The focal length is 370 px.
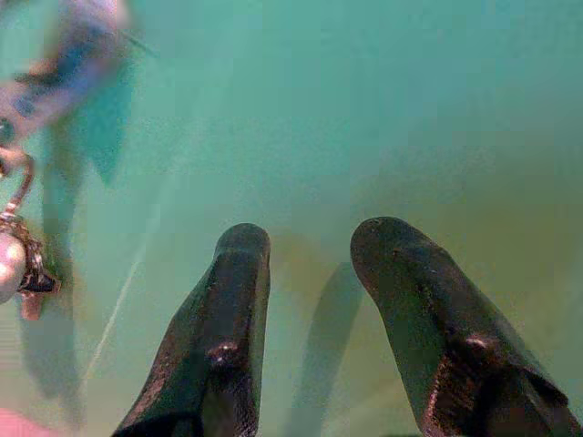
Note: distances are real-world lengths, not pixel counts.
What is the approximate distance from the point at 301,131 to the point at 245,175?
26 millimetres

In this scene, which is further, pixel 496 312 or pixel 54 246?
pixel 54 246

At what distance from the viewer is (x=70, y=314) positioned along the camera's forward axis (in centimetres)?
19.0

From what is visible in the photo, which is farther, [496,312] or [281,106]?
[281,106]

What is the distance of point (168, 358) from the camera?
0.199 ft

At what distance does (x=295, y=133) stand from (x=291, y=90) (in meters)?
0.013

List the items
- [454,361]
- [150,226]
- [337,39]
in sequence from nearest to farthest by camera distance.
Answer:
1. [454,361]
2. [337,39]
3. [150,226]

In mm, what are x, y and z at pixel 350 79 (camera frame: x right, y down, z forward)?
(18, -40, 109)

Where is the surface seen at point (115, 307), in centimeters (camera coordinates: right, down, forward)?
(-8.5, 4.4, 17.9)

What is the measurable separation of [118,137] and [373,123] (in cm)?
9.3

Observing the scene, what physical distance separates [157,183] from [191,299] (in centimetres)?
8.5

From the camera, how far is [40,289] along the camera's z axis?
17.0 centimetres

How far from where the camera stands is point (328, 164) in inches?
4.73

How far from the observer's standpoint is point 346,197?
0.122 metres

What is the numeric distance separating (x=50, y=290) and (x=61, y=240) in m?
0.027

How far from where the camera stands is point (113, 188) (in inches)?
5.84

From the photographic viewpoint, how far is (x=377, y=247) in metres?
0.088

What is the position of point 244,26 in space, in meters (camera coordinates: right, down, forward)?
(-0.014, -0.057, 0.111)

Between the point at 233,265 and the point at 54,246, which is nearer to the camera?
the point at 233,265

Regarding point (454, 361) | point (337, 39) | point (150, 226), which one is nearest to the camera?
point (454, 361)

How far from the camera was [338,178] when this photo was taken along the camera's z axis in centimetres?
12.1

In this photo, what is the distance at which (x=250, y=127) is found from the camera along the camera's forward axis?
0.403 feet

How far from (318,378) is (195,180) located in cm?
9.6
